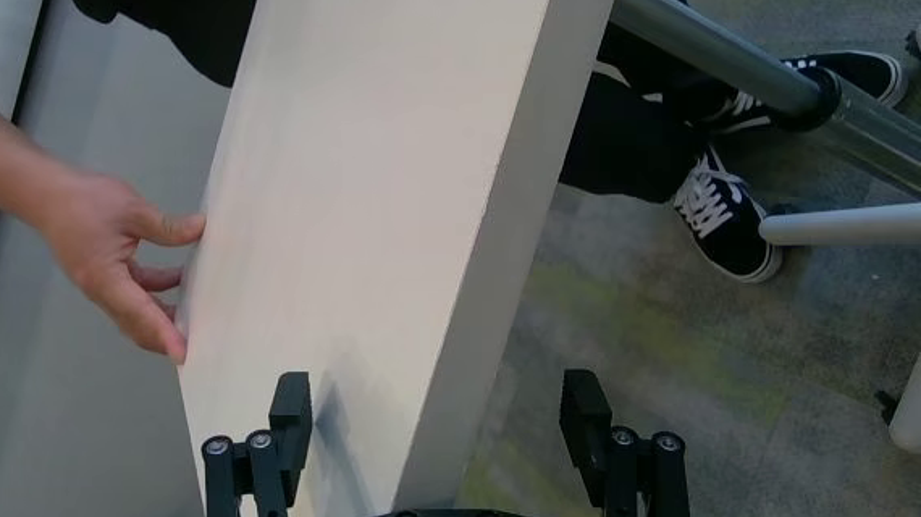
[INFO] proximity winner the grey metal pole located at [865, 130] vs the sneaker located at [714, 202]: grey metal pole
[INFO] the sneaker located at [714, 202] longest dimension (cm): 17.9
[INFO] spatial distance the grey metal pole located at [865, 130] to the sneaker located at [714, 202] (cm): 46.2
